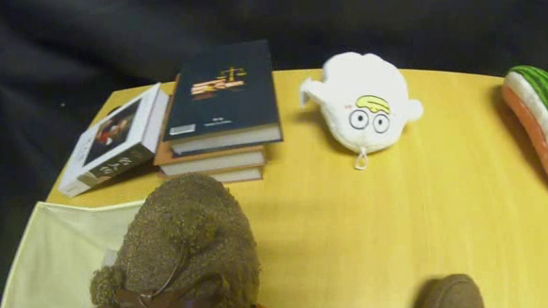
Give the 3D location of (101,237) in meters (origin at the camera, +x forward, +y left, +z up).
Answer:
(0.351, 0.228, -0.123)

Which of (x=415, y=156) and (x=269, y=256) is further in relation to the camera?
(x=415, y=156)

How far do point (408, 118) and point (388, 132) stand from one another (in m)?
0.05

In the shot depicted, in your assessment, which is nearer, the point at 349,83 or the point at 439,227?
the point at 439,227

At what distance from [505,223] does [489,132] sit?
0.21 metres

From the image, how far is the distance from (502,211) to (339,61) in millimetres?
377

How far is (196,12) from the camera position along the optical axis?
25.55 inches

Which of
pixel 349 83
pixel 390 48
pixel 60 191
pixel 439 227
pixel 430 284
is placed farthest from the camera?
pixel 390 48

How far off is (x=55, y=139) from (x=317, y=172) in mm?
924

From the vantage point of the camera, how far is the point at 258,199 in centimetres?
47.0

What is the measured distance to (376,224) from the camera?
1.294 ft

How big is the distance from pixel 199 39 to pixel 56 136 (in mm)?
644

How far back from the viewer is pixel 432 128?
0.50 metres

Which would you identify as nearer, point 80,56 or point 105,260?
point 105,260

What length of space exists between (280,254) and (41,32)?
2.993ft

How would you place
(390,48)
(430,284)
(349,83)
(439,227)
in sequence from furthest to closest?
(390,48) > (349,83) > (439,227) > (430,284)

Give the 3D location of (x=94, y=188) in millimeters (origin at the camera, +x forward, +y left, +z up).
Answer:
(555, 366, -75)

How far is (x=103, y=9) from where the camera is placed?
619 mm

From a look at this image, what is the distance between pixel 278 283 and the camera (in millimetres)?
367

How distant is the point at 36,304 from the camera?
26.2 cm

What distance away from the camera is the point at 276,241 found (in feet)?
1.35

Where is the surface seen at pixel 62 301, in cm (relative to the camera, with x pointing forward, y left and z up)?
(30.3, 28.9, -22.8)

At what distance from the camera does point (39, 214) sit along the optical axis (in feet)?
0.99
